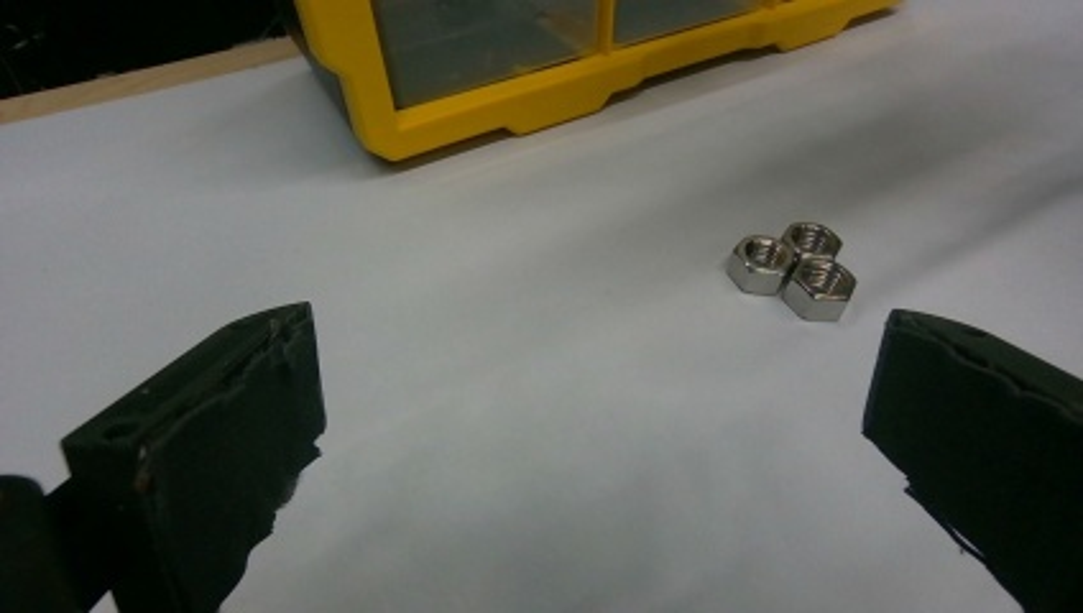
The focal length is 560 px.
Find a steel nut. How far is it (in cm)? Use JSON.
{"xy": [762, 261], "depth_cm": 20.9}
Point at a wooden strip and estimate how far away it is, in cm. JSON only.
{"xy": [111, 88], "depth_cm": 34.1}
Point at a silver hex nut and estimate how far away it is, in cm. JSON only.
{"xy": [810, 236], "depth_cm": 21.2}
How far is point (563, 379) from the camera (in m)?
0.185
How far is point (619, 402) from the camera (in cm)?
17.9
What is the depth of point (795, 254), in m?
0.207
